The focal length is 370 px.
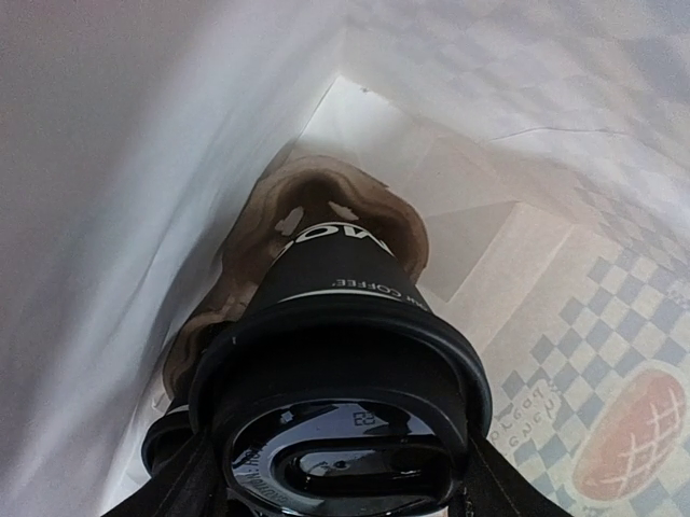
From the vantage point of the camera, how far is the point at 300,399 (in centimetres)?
6.9

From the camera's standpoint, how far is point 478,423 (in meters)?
0.088

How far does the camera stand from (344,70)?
0.209m

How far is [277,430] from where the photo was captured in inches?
2.92

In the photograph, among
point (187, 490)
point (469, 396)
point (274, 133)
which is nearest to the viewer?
point (187, 490)

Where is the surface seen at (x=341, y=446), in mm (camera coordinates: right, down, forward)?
(1, 41, 74)

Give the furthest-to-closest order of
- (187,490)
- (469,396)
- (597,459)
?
(597,459), (469,396), (187,490)

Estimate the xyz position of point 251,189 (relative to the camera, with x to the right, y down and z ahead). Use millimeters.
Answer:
(-50, -42, 216)

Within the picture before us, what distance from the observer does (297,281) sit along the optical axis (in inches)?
3.94

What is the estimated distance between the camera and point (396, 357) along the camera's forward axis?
0.250ft

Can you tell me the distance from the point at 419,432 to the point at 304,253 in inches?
2.99

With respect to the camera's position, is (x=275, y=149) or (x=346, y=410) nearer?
(x=346, y=410)

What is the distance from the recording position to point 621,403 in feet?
0.383

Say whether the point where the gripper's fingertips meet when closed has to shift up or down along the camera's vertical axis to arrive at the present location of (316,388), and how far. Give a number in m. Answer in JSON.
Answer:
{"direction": "up", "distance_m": 0.027}

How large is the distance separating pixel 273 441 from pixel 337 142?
0.677ft

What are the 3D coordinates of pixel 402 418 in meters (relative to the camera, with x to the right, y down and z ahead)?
(0.014, 0.034, 0.072)

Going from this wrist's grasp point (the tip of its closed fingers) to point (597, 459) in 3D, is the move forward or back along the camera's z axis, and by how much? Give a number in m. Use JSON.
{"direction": "forward", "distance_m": 0.020}

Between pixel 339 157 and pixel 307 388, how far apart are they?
0.203 meters

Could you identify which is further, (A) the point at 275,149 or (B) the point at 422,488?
(A) the point at 275,149

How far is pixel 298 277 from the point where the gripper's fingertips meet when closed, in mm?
49

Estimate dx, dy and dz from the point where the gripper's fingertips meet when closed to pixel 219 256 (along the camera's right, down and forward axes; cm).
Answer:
(-7.6, -5.4, 14.1)

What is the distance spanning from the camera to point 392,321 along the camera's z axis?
8.0 cm

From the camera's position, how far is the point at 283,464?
7.7cm

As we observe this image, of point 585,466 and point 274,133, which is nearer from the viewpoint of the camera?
point 585,466

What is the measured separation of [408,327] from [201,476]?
0.057 m

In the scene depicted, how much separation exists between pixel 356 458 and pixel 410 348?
0.096 feet
